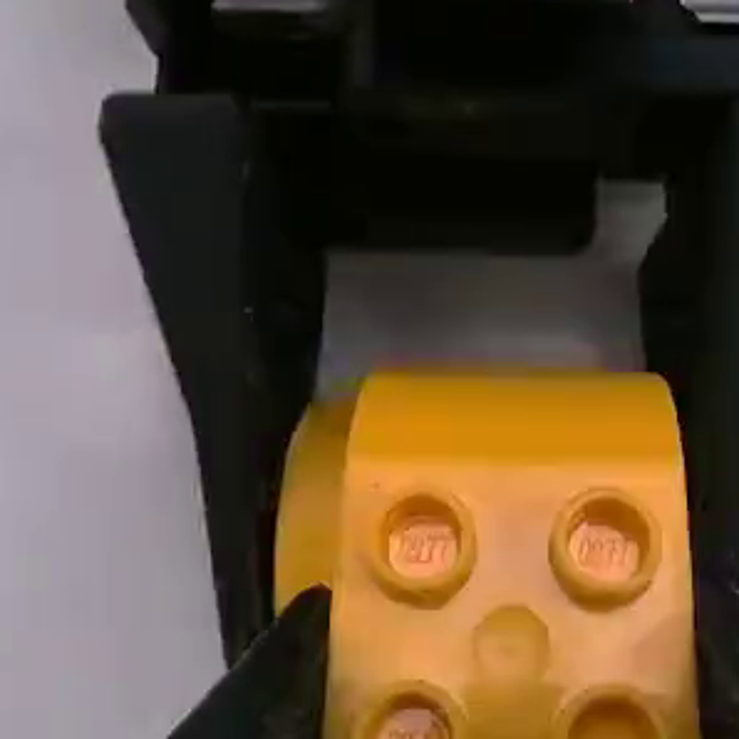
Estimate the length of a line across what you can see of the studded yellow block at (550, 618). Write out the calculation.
True size ≈ 3.1 cm
Edges: (334, 634), (690, 609)
Size in the image = √((690 - 334)² + (634 - 609)²) = 357 px
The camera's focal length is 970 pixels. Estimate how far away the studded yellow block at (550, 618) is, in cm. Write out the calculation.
Depth = focal length · true size / size in the image = 970 · 3.1 / 357 = 8.4 cm
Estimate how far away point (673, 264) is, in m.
0.157
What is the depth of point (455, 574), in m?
0.084
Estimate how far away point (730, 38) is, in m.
0.131
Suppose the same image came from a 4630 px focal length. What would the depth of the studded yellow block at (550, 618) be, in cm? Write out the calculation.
Depth = focal length · true size / size in the image = 4630 · 3.1 / 357 = 40.2 cm
